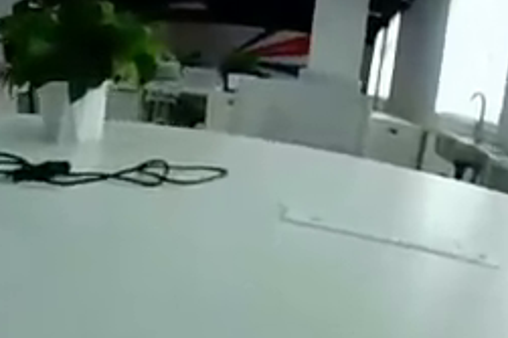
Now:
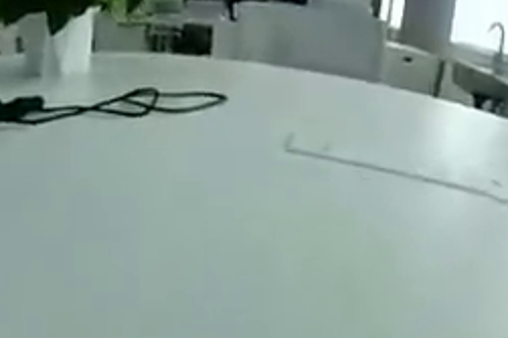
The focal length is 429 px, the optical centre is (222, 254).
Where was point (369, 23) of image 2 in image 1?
[356, 97]
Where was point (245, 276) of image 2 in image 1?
[253, 313]
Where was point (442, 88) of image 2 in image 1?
[424, 158]
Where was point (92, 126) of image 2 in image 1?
[113, 191]
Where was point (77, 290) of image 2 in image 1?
[127, 318]
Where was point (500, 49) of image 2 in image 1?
[481, 118]
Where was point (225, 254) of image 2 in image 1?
[236, 298]
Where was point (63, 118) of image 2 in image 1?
[88, 182]
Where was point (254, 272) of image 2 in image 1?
[259, 311]
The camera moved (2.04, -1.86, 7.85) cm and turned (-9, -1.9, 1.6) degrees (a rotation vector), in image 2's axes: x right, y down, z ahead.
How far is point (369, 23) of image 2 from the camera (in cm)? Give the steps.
In image 1: (356, 97)
Lens distortion: too large to triangulate
Estimated depth ~ 119.5 cm
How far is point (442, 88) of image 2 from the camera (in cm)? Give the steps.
In image 1: (424, 158)
Lens distortion: too large to triangulate
Estimated depth ~ 225.4 cm
